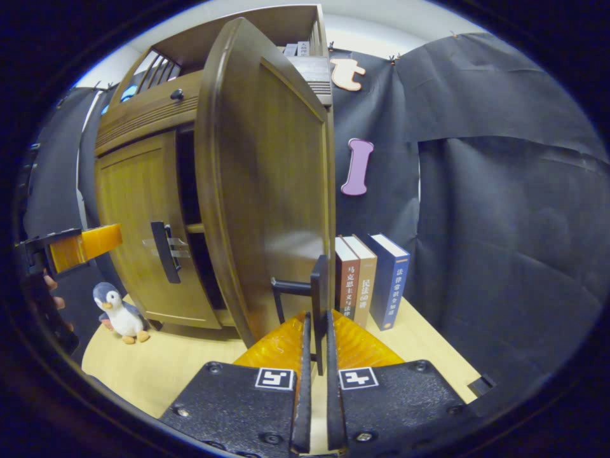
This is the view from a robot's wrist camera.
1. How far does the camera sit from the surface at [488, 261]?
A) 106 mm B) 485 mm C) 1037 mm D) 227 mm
B)
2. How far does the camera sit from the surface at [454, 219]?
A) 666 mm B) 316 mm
A)
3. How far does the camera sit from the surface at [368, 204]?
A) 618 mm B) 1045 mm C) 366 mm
B)
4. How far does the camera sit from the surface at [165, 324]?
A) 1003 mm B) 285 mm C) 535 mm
C)
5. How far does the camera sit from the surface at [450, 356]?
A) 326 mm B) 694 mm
A)
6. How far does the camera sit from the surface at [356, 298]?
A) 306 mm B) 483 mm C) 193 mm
B)
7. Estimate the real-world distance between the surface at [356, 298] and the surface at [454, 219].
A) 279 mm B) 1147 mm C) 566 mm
C)
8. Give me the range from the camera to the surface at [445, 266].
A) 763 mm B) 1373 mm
A)
